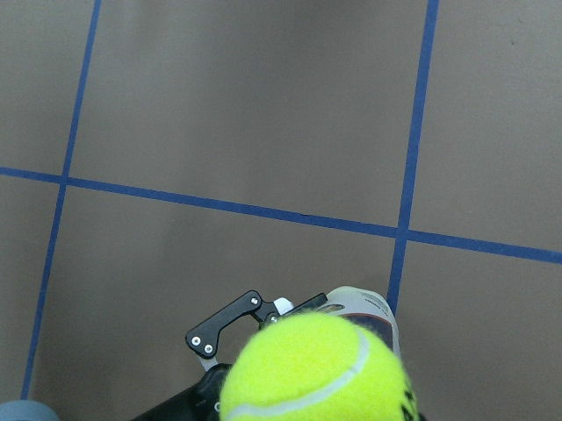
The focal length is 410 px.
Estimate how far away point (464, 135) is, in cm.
37.2
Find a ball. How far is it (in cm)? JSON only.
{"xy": [314, 366], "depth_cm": 11.9}
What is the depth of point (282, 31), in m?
0.43
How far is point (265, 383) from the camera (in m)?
0.12
